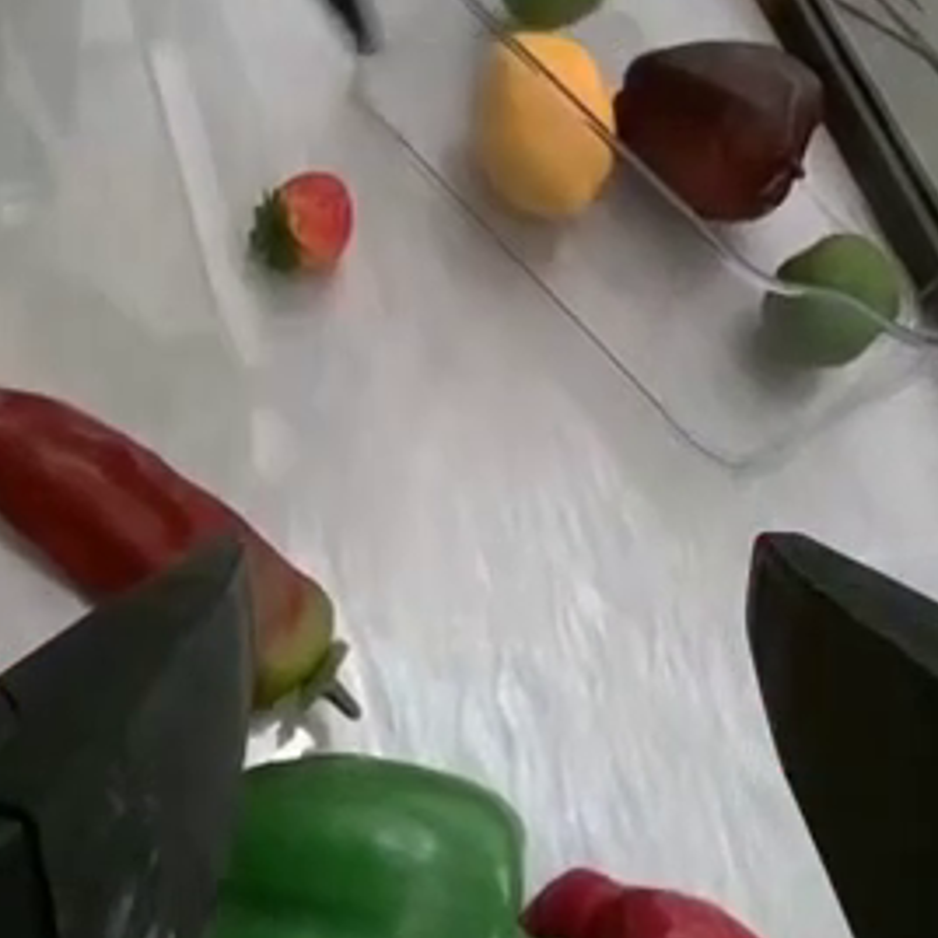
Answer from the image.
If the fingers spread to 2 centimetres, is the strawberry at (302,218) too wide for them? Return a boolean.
true

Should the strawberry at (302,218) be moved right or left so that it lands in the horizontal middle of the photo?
right

